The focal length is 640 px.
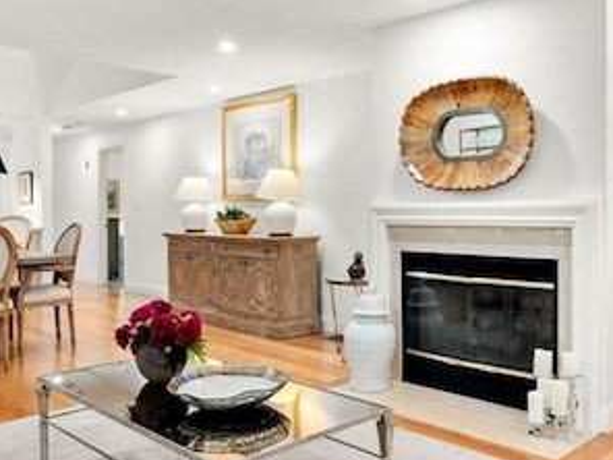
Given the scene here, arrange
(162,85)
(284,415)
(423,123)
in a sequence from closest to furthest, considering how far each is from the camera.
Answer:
(284,415)
(423,123)
(162,85)

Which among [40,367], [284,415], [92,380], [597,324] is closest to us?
[284,415]

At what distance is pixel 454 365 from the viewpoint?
3838 millimetres

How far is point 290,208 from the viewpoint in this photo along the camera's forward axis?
19.3ft

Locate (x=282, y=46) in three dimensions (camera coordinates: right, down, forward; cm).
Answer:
(-17, -138, 481)

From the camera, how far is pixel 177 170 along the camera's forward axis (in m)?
7.87

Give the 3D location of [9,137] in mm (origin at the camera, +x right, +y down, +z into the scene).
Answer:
(-4282, -1360, 9735)

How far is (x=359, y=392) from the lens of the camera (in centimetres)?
392

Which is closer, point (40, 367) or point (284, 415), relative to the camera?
point (284, 415)

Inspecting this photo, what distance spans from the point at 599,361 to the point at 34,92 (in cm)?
666

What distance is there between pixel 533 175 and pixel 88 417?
2672 millimetres

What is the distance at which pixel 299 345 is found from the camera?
528cm

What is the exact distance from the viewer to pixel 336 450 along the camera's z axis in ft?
9.68

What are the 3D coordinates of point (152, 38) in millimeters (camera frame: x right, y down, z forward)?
(-1094, -1384, 4695)

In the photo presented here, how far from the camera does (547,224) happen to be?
3270 millimetres

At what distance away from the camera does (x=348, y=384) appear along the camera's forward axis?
4058 mm

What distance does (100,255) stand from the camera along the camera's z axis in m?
9.36

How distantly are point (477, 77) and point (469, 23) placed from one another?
34cm

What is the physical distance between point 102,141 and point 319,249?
4.57 m

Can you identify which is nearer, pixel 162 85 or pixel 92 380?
pixel 92 380

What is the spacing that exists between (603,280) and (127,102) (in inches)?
220

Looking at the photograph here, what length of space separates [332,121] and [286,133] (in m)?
0.62
